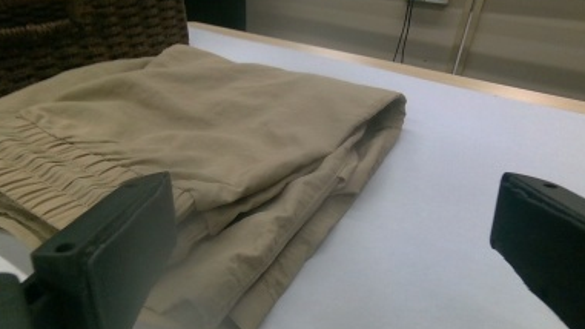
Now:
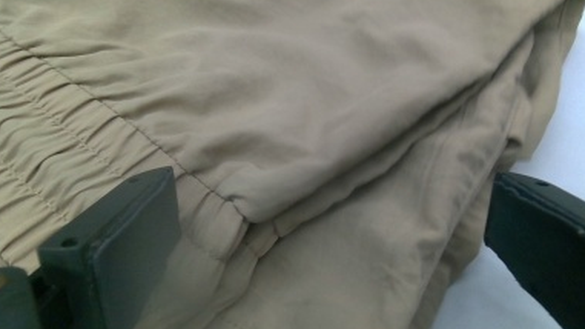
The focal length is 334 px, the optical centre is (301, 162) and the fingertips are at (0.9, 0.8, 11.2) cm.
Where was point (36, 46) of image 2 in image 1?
[68, 138]
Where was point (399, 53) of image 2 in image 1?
[288, 141]
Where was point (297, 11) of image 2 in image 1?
[233, 121]
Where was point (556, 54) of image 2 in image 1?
[380, 139]
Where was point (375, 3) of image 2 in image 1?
[279, 115]
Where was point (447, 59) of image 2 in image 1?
[311, 144]
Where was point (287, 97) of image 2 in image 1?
[222, 164]
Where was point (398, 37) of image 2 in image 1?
[288, 134]
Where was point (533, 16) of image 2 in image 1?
[354, 122]
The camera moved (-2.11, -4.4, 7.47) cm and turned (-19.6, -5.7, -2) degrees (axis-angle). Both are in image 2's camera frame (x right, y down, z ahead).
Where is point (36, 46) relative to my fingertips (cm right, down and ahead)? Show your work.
Same point in image 1: (68, 138)
Lens distortion: small
Corrected for the turn = (68, 138) rotated by (19.6, 5.7, 2) degrees = (100, 13)
Disparity in x = 100 - 36 = 64 px
Pixels from centre = 100 - 301 = -201 px
Depth = (focal length * move right - pixels from centre * move ahead) / disparity = (334 * (-2.11) - (-201) * 7.47) / 64 = (-704.74 - (-1501.47)) / 64 = 796.73 / 64 = 12.4 cm
Right of the camera = (x - centre x) * depth / focal length = (36 - 301) * 12.4 / 334 = -9.8 cm
Down from the camera = (y - centre y) * depth / focal length = (46 - 162) * 12.4 / 334 = -4.3 cm
From the fingertips = (right, down, depth) - fingertips = (-9.8, -4.3, 12.4) - (0.9, 0.8, 11.2) = (-10.7, -5.1, 1.2) cm
Between the fingers? no
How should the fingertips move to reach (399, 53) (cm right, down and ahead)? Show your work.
Same point in image 1: (288, 141)
Lens distortion: small
Corrected for the turn = (288, 141) rotated by (19.6, 5.7, 2) degrees = (325, 19)
Disparity in x = 325 - 399 = -74 px
Pixels from centre = 325 - 301 = 24 px
Depth = (focal length * move right - pixels from centre * move ahead) / disparity = (334 * (-2.11) - 24 * 7.47) / (-74) = (-704.74 - 179.28) / (-74) = -884.02 / (-74) = 11.9 cm
Right of the camera = (x - centre x) * depth / focal length = (399 - 301) * 11.9 / 334 = 3.5 cm
Down from the camera = (y - centre y) * depth / focal length = (53 - 162) * 11.9 / 334 = -3.9 cm
From the fingertips = (right, down, depth) - fingertips = (3.5, -3.9, 11.9) - (0.9, 0.8, 11.2) = (2.6, -4.7, 0.7) cm
Between the fingers? no
